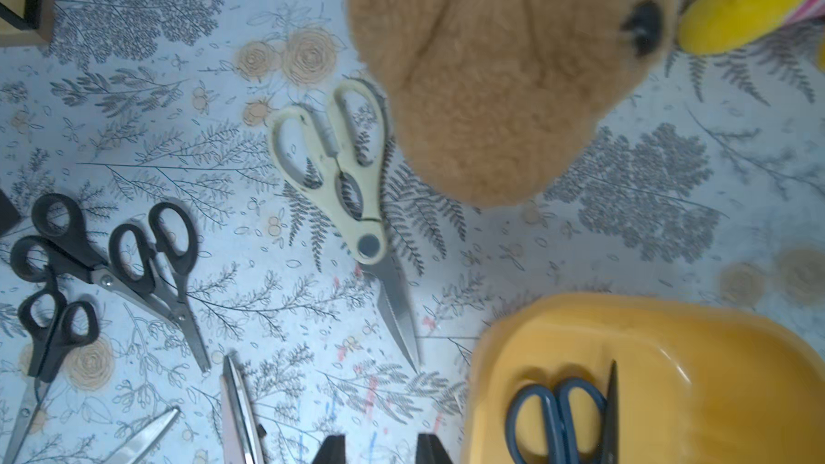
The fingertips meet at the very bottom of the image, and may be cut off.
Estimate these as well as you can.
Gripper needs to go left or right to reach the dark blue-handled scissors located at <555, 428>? right
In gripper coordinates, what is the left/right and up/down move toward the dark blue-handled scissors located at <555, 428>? right 107 millimeters and down 75 millimeters
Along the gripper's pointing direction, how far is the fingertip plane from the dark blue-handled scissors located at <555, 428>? around 68 millimeters
